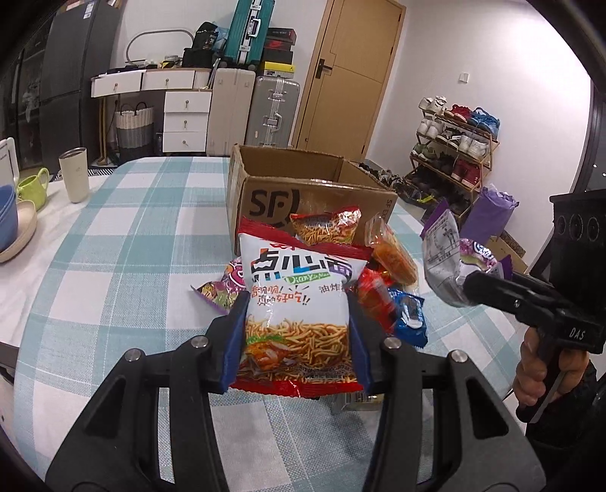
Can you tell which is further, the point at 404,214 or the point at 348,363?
the point at 404,214

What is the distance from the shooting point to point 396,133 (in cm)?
281.8

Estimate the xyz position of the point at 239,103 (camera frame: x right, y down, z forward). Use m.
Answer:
(-0.569, -1.341, 2.015)

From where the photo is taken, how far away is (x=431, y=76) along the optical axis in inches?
81.92

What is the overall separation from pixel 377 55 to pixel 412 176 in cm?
194.4

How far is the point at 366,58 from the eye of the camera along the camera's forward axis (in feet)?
8.150

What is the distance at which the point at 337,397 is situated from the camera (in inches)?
8.24

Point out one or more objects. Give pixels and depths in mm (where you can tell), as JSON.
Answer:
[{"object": "cream tumbler", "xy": [74, 174]}, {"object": "shoe rack", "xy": [454, 151], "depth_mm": 1833}, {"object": "open cardboard box", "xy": [314, 197], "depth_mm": 327}, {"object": "blue cookie pack", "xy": [410, 318]}, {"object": "checked tablecloth", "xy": [132, 235], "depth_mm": 354}, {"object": "orange pack", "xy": [394, 257], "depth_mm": 349}]

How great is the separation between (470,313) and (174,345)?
21.26 inches

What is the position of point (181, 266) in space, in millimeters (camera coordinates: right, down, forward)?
(-181, 46, 332)

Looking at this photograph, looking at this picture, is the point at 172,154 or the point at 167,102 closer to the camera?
the point at 167,102

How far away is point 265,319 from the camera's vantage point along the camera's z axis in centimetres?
10.3

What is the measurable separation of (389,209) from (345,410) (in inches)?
12.90

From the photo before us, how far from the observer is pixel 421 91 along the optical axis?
2.280 metres

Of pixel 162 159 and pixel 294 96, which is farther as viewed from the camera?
pixel 294 96

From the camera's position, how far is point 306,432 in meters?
0.178

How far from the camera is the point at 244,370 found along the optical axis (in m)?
0.097

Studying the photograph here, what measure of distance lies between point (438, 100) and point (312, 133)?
1780mm
